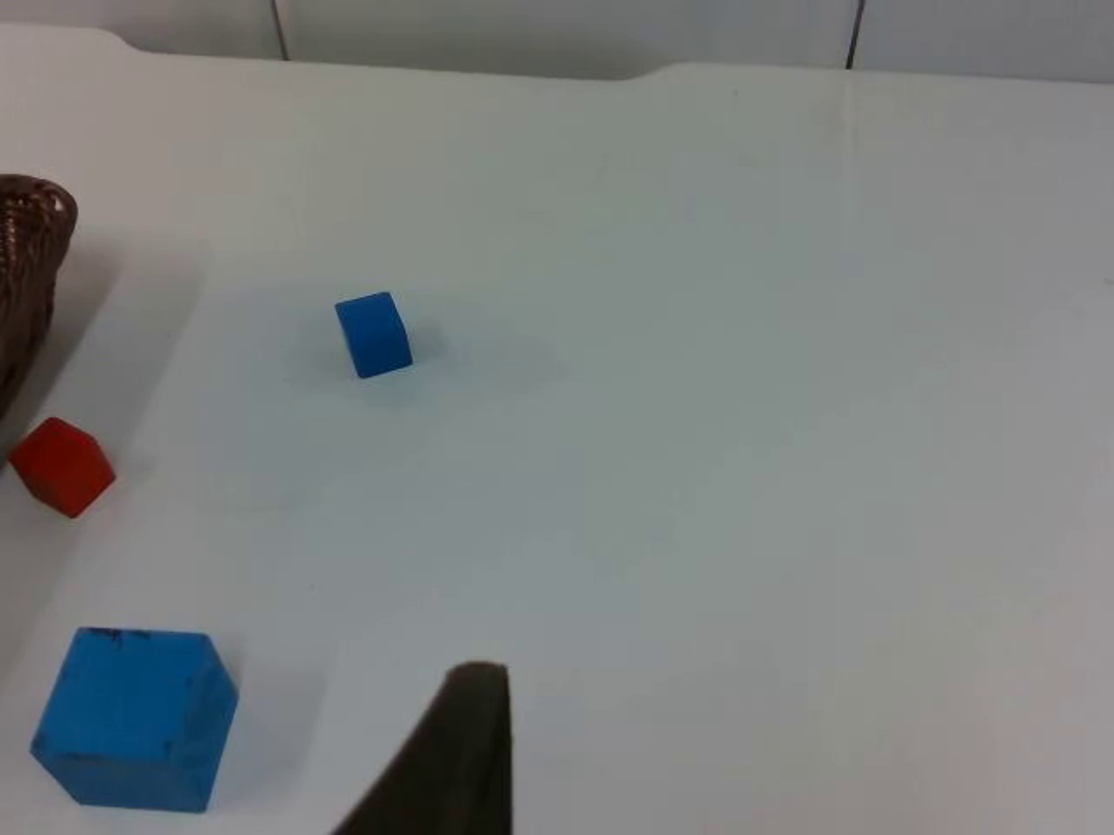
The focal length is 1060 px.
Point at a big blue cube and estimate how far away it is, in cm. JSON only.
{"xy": [133, 717], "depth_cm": 37.3}
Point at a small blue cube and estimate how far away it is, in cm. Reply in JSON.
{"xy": [375, 336], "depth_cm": 52.6}
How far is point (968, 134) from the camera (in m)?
0.665
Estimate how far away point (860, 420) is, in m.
0.515
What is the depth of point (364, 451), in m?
0.510
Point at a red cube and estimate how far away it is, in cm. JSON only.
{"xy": [65, 467], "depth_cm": 47.4}
